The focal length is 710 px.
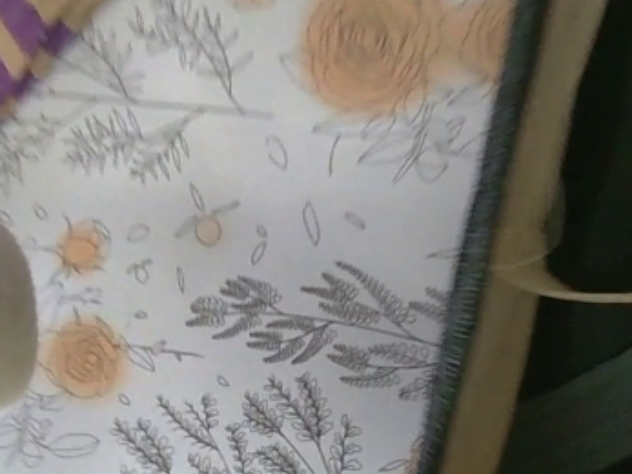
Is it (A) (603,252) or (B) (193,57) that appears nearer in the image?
(A) (603,252)

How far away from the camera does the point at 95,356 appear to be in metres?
0.242

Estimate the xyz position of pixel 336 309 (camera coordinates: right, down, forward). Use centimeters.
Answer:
(0.6, 2.2, 21.7)

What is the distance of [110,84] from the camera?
24.0cm

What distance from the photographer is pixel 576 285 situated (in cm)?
18.8

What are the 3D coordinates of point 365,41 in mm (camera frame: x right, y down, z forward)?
(15, -58, 215)

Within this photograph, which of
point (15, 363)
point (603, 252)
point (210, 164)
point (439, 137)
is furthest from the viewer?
point (210, 164)

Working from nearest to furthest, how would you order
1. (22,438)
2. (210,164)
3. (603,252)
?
(603,252) < (210,164) < (22,438)

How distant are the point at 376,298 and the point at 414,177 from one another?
0.037 meters

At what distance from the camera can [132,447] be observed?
0.238 metres

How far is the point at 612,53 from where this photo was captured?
0.185m

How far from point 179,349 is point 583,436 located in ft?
0.413

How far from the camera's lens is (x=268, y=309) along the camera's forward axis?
22.4 cm

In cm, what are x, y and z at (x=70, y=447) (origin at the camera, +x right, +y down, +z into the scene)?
(-8.7, 7.4, 24.5)

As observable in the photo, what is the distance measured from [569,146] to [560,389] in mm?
65

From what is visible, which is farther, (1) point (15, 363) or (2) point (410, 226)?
(2) point (410, 226)

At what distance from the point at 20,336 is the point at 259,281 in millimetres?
117

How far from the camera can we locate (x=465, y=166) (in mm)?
206

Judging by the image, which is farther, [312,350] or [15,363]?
[312,350]

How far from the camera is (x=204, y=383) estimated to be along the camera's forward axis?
0.755 ft

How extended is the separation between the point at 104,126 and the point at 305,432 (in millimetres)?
121

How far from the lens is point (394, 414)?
0.212m

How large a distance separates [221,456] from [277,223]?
78 mm
